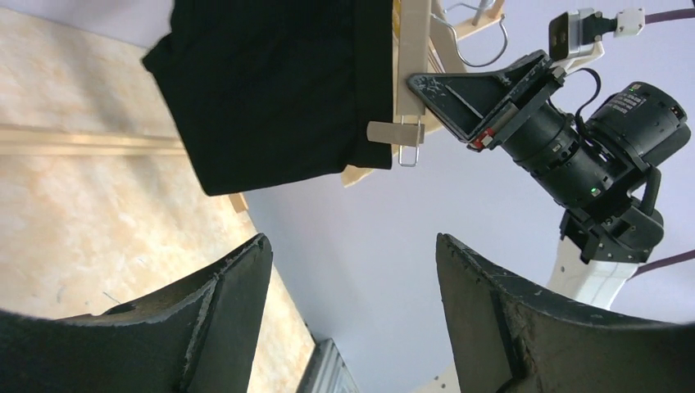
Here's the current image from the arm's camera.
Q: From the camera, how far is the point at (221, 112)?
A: 14.7 inches
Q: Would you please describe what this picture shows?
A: A dark piece of fabric hangs by a pale wooden frame above a mottled beige surface, with a robot gripper at the right and the camera's own gripper fingers at the bottom.
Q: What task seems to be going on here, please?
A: Apparently handling or hanging fabric on a wooden frame.
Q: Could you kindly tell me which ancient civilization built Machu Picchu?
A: The Inca civilization built Machu Picchu.
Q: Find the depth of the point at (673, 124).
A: 12.0 inches
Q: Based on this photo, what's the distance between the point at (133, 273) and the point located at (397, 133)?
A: 14.7 inches
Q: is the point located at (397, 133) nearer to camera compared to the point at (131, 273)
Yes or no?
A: Yes
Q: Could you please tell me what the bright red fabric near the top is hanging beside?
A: The fabric is black, not red; it's beside pale wooden pieces.
